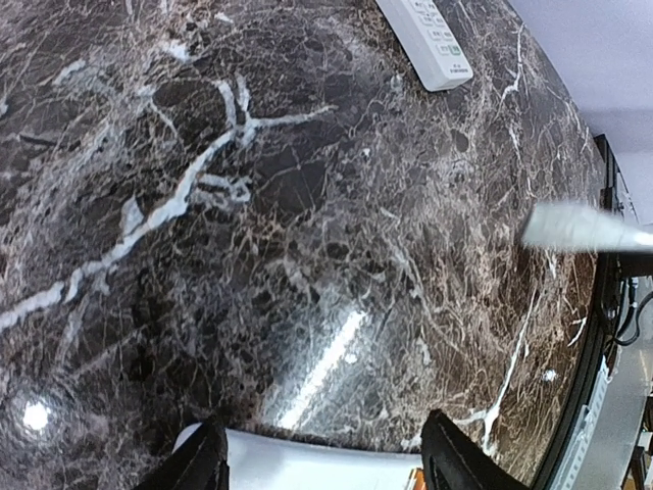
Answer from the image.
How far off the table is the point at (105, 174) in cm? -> 0.0
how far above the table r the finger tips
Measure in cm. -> 4.0
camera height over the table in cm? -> 12.7
